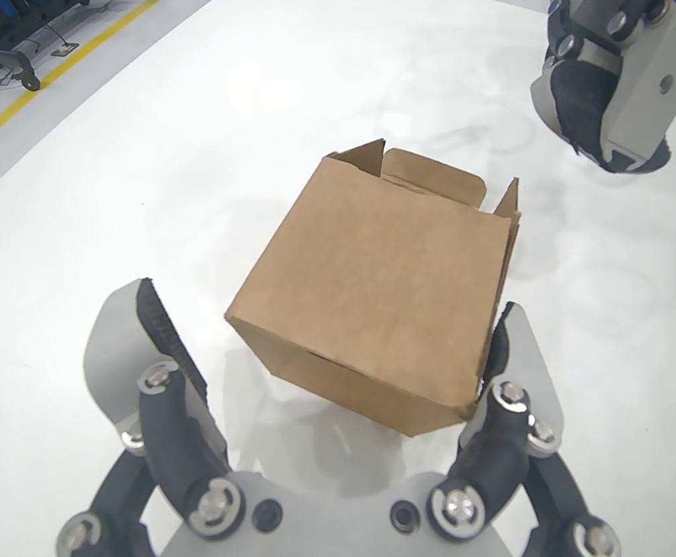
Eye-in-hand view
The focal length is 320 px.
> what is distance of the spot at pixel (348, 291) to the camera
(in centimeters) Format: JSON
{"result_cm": 10.6}
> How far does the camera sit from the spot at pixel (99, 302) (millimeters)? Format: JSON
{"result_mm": 192}
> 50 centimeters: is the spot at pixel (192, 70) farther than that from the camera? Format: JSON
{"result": false}
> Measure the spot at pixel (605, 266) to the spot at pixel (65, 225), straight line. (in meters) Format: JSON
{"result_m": 0.373}
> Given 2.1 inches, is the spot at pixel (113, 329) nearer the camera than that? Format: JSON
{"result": false}
